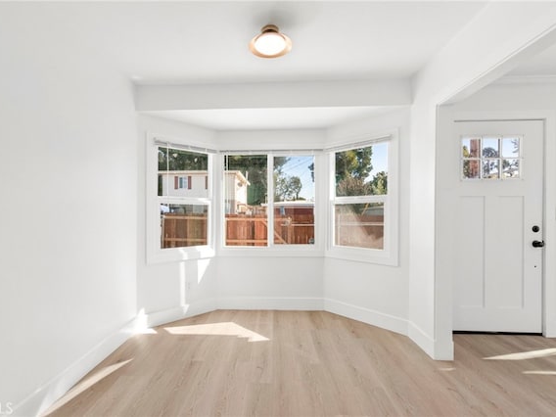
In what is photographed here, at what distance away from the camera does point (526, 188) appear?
9.55 feet

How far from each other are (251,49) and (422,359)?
9.05 ft

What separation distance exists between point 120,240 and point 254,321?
1.62 m

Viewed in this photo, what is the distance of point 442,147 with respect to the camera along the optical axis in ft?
7.99

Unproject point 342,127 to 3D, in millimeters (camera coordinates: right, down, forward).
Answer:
(751, -952, 3470)

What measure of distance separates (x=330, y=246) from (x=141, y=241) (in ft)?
7.08

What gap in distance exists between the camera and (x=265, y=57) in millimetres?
2121

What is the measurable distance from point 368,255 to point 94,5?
10.3 ft

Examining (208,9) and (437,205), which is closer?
(208,9)

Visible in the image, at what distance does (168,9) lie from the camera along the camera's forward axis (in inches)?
72.1

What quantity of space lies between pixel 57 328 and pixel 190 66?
88.9 inches

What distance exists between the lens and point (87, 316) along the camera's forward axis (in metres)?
2.16

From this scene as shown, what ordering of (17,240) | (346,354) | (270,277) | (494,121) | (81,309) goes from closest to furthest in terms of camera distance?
(17,240), (81,309), (346,354), (494,121), (270,277)

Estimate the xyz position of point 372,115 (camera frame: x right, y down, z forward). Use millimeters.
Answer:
(1016, -999, 3192)

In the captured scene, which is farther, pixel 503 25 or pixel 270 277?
pixel 270 277

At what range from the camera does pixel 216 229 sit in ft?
11.9

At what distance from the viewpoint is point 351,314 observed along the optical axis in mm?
3343

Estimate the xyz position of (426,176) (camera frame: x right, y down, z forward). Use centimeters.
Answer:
(130, -28, 261)

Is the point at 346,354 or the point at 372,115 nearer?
the point at 346,354

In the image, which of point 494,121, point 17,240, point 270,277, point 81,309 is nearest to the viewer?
point 17,240

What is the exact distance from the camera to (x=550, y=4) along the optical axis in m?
1.47

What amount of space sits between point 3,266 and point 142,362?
50.8 inches

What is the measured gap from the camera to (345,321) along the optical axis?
3.25 meters
